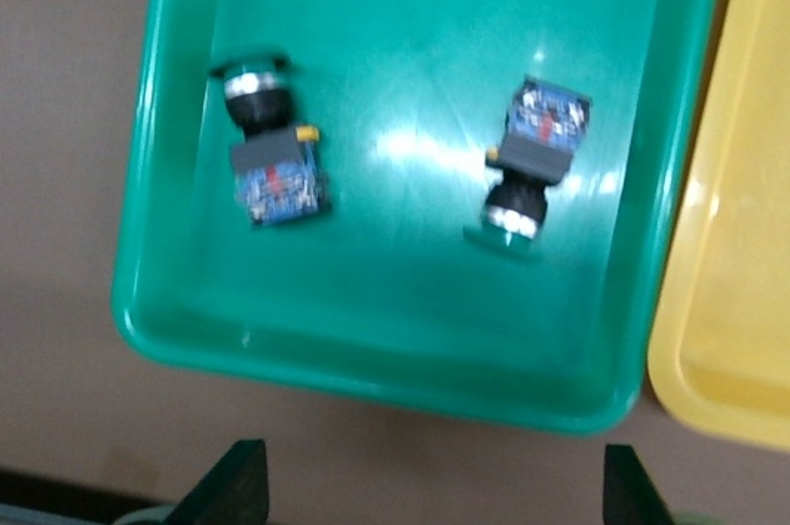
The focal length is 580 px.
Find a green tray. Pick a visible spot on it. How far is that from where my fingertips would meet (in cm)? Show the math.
Where the fingertips would meet: at (440, 459), depth ≈ 16.4 cm
Green tray: at (413, 3), depth ≈ 28.0 cm
Ahead = object depth - fingertip depth = 28.0 - 16.4 = 11.6 cm
Right of the fingertips ≈ -2.1 cm
Down from the fingertips ≈ -18.1 cm
Distance = sqrt(ahead^2 + right^2 + down^2) = sqrt(11.6^2 + (-2.1)^2 + (-18.1)^2) = 21.6 cm
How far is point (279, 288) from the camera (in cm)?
29.1
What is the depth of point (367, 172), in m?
0.287
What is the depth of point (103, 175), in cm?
28.9
